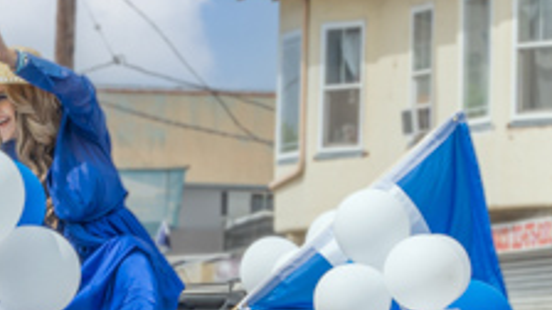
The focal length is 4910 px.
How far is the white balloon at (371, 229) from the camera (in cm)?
1739.6
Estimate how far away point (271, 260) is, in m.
18.83
